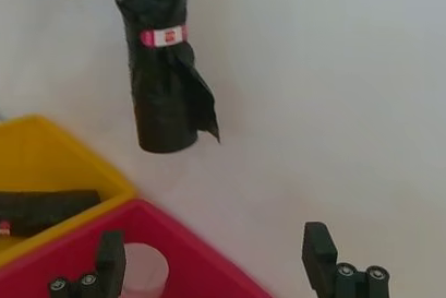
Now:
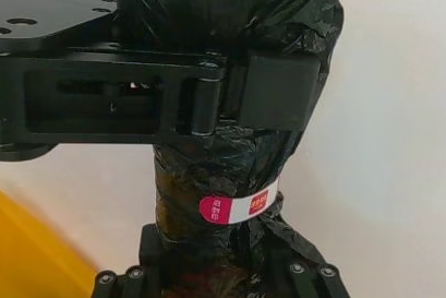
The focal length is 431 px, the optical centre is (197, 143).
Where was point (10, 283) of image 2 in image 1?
[52, 179]
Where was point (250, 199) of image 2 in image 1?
[164, 32]
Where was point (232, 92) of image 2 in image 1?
out of view
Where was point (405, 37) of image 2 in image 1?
out of view
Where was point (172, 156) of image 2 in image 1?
[127, 10]
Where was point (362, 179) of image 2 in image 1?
[254, 60]
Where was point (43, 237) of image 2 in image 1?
[74, 143]
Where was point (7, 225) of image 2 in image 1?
[50, 137]
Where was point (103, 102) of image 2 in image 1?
out of view
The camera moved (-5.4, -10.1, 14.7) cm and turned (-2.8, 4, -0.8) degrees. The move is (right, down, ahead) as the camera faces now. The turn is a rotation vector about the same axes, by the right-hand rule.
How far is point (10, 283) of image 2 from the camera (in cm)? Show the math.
Match in image 1: (52, 179)
Lens distortion: small
Corrected for the turn = (52, 179) rotated by (2.8, -4, 0.8) degrees = (18, 156)
Shift in y = 156 − 283 = -127 px
Pixels from centre = 156 − 143 = 13 px
Depth = (focal length × move down − pixels from centre × move ahead) ÷ shift = (431 × (-10.1) − 13 × 14.7) ÷ (-127) = (-4353.1 − 191.1) ÷ (-127) = -4544.2 ÷ (-127) = 35.8 cm
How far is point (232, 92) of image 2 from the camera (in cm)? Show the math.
Match in image 1: out of view, so can't triangulate
Estimated depth ≈ 11.5 cm
